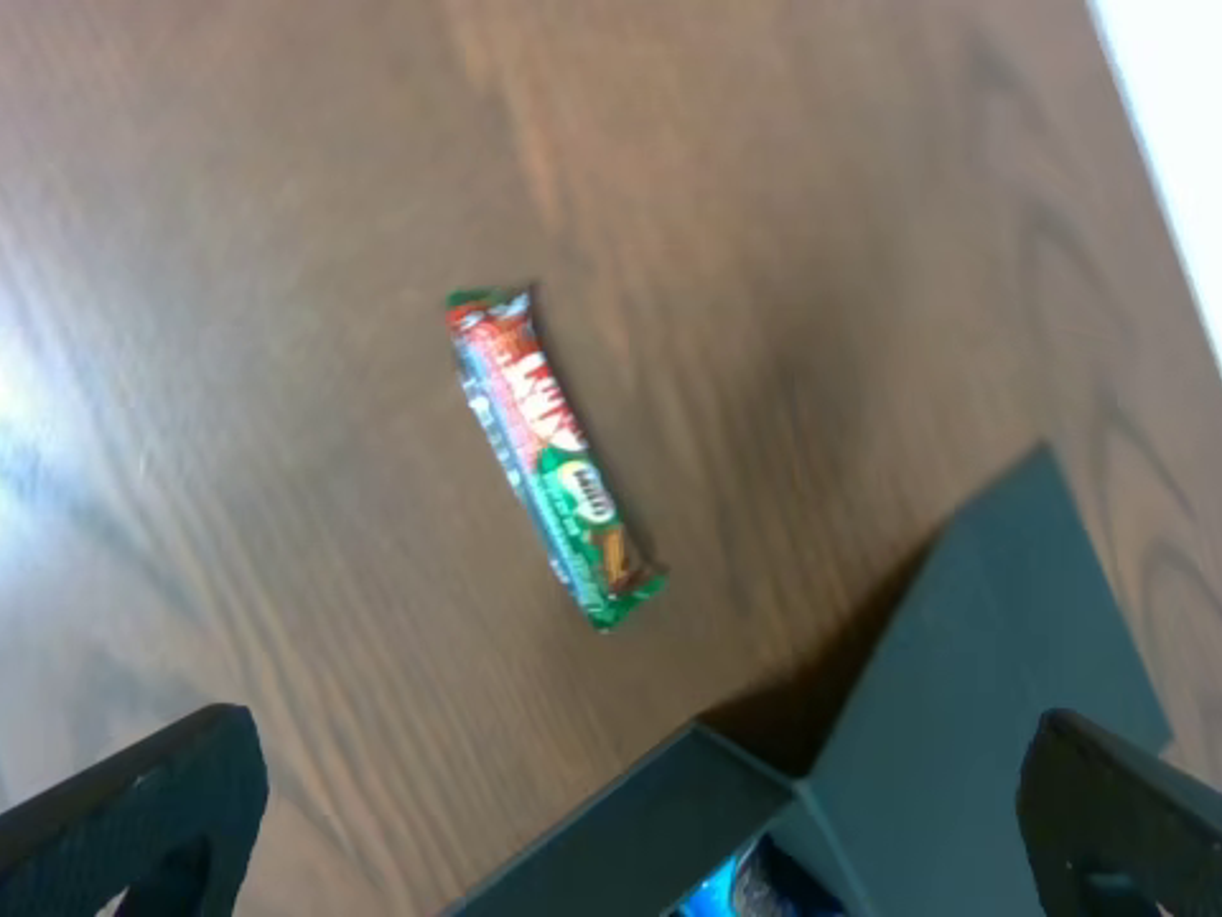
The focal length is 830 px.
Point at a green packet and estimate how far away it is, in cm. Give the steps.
Pixel: (604, 569)
Endpoints: (507, 472), (583, 436)
Size in pixels = sqrt((583 - 507)**2 + (472 - 436)**2) = 84 px
True size ~ 3.3 cm
Distance from the camera = focal length * true size / size in pixels = 830 * 3.3 / 84 = 32.6 cm
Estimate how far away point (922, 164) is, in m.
0.40
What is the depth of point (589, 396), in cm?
33.9
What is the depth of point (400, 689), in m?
0.31
